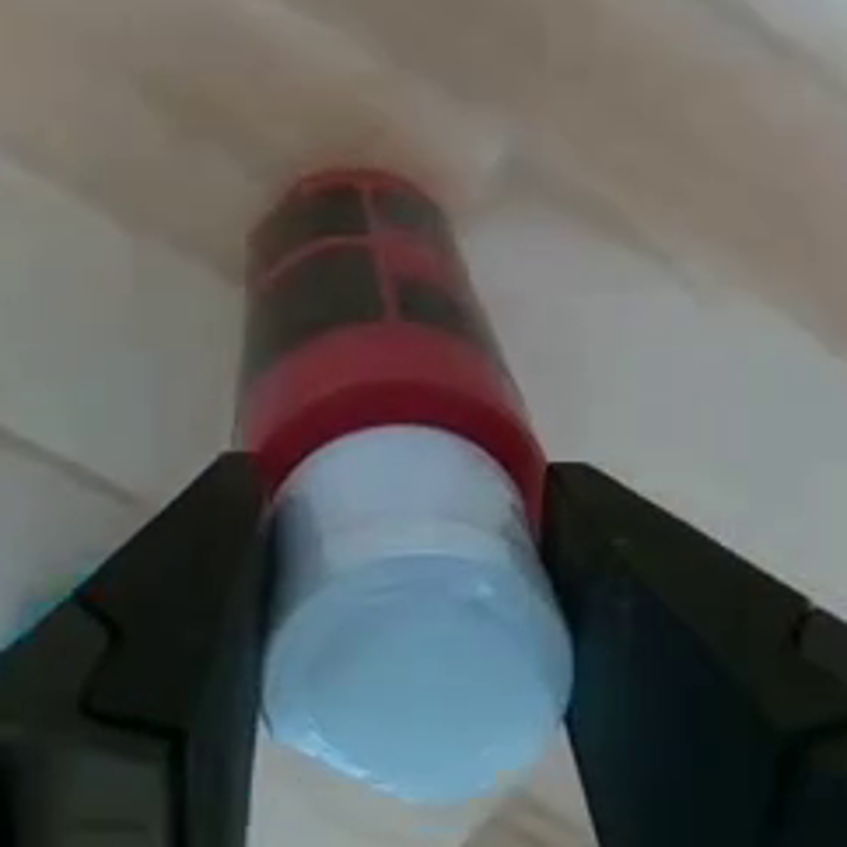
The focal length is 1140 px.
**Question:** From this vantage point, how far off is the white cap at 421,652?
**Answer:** 8.8 cm.

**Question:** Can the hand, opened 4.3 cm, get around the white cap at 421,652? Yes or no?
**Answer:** Yes.

